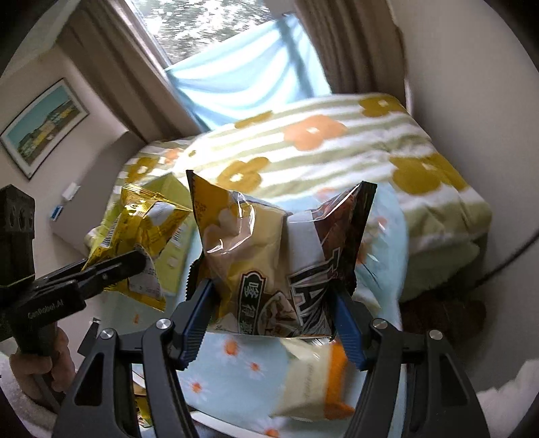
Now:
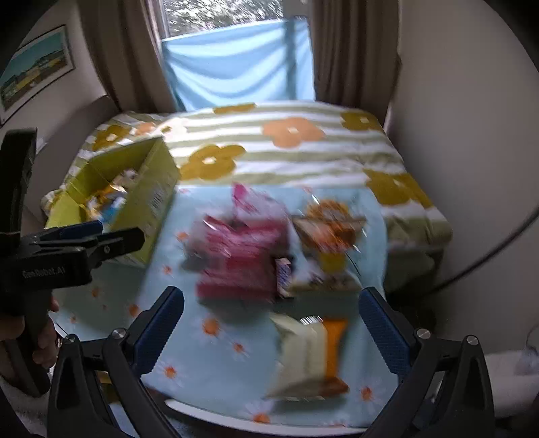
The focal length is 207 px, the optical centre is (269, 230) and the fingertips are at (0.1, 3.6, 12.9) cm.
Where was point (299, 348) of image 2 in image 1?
[301, 372]
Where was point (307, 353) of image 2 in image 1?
[308, 378]
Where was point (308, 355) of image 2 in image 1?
[309, 380]
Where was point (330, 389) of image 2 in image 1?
[333, 413]
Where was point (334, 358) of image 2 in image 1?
[336, 384]
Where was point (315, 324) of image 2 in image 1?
[324, 346]
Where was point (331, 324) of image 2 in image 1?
[339, 347]
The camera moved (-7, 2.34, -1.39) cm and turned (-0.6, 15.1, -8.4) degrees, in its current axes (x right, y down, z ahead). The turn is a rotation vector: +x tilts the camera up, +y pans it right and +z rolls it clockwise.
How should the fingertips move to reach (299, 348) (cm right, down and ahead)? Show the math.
In image 1: (301, 372)
Lens distortion: large, but it mostly cancels out here
With the camera's turn undone = (301, 372) rotated by (0.6, -15.1, 8.4) degrees = (225, 369)
Shift in x = 225 − 299 = -74 px
Pixels from centre = 225 − 269 = -44 px
Depth = (focal length × move right − pixels from centre × move ahead) ÷ shift = (207 × (-7) − (-44) × (-1.39)) ÷ (-74) = (-1449 − 61.16) ÷ (-74) = -1510.16 ÷ (-74) = 20.4 cm
Right of the camera ≈ 3.4 cm
Down from the camera ≈ 13.3 cm
From the fingertips = (right, down, depth) − fingertips = (3.4, 13.3, 20.4) − (0.1, 3.6, 12.9) = (3.3, 9.7, 7.5) cm
Would the fingertips close on that exact spot? no
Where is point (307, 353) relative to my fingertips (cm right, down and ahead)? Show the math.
In image 1: (308, 378)
Lens distortion: large, but it mostly cancels out here
With the camera's turn undone = (308, 378) rotated by (0.6, -15.1, 8.4) degrees = (231, 375)
Shift in x = 231 − 307 = -76 px
Pixels from centre = 231 − 269 = -38 px
Depth = (focal length × move right − pixels from centre × move ahead) ÷ shift = (207 × (-7) − (-38) × (-1.39)) ÷ (-76) = (-1449 − 52.82) ÷ (-76) = -1501.82 ÷ (-76) = 19.8 cm
Right of the camera ≈ 4.2 cm
Down from the camera ≈ 13.7 cm
From the fingertips = (right, down, depth) − fingertips = (4.2, 13.7, 19.8) − (0.1, 3.6, 12.9) = (4.1, 10.1, 6.9) cm
Would the fingertips close on that exact spot? no
